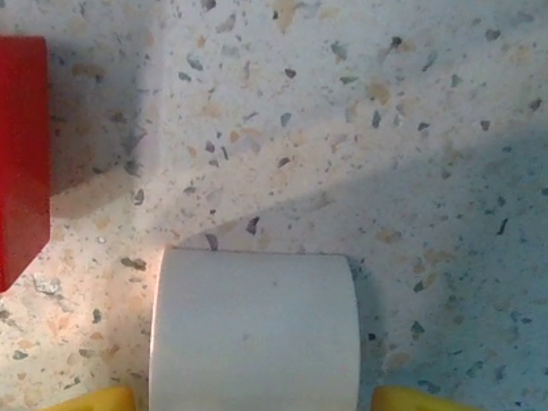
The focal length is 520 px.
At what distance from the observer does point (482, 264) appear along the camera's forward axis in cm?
9.5

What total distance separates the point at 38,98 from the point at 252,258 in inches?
1.64

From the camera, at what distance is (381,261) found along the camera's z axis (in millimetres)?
93

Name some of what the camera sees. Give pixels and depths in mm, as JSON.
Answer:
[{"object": "white lego", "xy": [253, 390], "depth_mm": 76}]

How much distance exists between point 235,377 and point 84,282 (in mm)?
33

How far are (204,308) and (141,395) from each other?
0.105ft

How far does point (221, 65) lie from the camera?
8.0 cm

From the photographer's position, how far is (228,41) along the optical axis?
3.10 inches

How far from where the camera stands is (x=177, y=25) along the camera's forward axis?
0.077 meters

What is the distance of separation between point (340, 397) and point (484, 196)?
0.042 meters

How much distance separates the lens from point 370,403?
0.309 ft

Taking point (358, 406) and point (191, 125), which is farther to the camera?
point (358, 406)

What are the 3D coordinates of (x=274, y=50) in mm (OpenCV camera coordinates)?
(0, -24, 80)

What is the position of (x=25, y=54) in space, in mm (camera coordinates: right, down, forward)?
(-33, -20, 67)

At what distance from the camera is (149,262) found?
8.9 centimetres

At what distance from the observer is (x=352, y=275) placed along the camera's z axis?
3.66 inches
